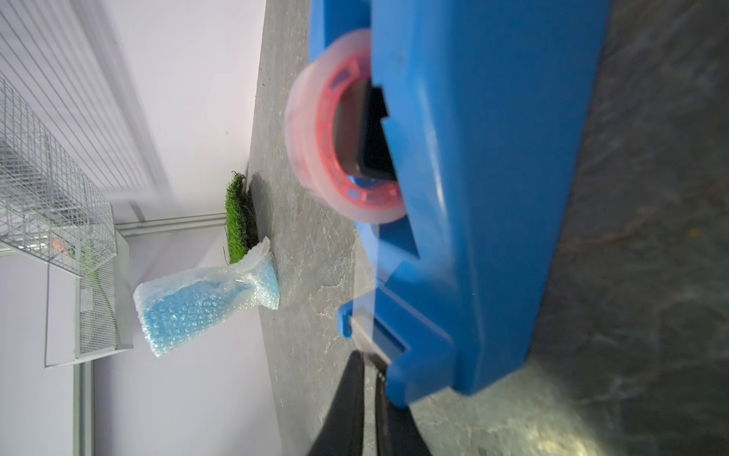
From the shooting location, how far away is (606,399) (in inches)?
2.53

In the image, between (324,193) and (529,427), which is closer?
(324,193)

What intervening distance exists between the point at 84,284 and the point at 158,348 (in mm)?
452

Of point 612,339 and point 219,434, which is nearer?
point 612,339

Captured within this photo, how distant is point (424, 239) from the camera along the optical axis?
6.1cm

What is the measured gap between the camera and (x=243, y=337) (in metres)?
0.747

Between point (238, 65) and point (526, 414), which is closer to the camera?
point (526, 414)

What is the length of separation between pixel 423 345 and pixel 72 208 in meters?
0.774

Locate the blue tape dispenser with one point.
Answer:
(473, 198)

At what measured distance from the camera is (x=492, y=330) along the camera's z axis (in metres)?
0.065

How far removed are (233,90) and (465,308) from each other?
18.67 inches

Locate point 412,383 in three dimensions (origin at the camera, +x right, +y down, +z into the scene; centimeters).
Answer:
(1.2, 3.9, 6.6)

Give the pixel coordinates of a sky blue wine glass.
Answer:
(196, 308)

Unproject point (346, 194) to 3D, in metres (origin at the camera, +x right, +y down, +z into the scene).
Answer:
(-0.005, -0.006, 0.061)

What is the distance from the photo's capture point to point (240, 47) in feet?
1.149

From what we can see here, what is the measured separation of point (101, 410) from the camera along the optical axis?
0.594 metres

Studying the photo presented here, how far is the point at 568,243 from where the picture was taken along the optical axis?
0.220ft

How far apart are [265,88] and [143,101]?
0.721ft

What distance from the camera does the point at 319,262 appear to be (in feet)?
0.776
